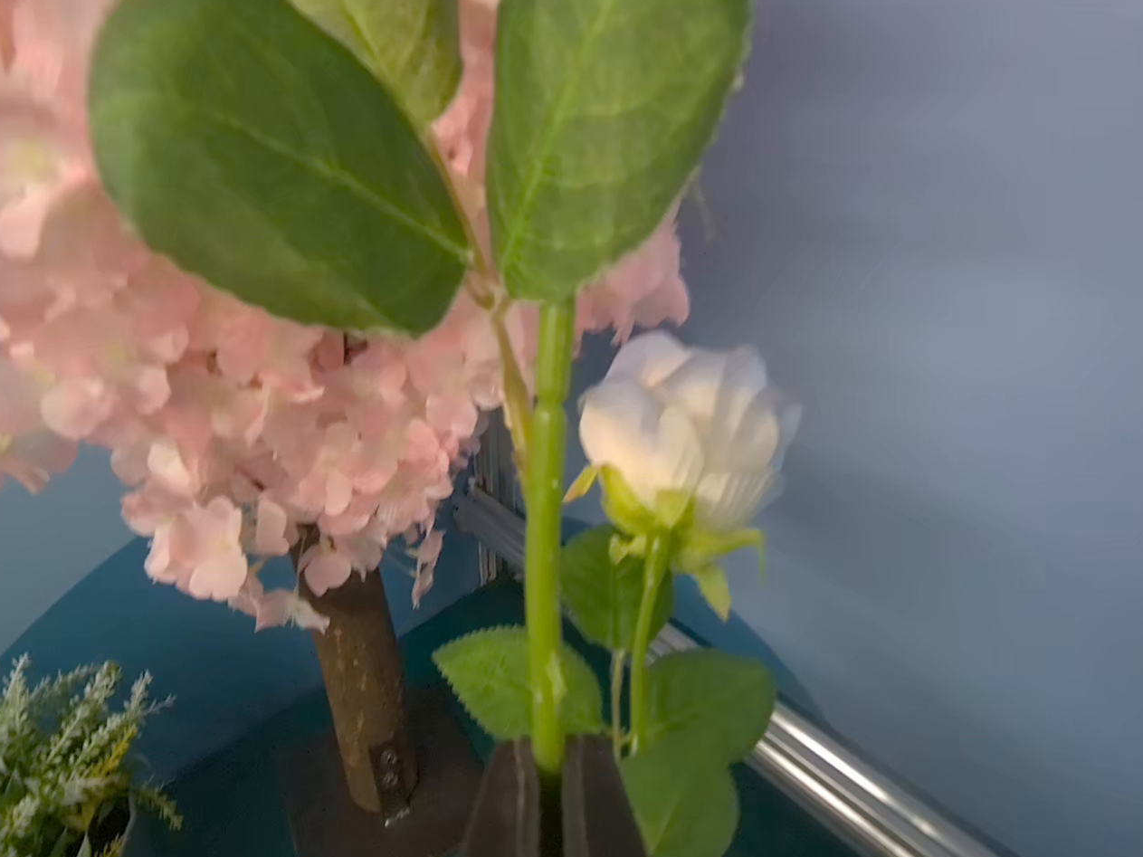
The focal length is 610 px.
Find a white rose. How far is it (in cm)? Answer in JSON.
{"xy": [684, 417], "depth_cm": 17.4}
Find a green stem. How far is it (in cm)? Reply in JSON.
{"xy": [654, 542], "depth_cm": 18.1}
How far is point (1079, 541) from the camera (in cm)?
30.9
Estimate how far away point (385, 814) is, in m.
0.463
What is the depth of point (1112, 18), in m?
0.242
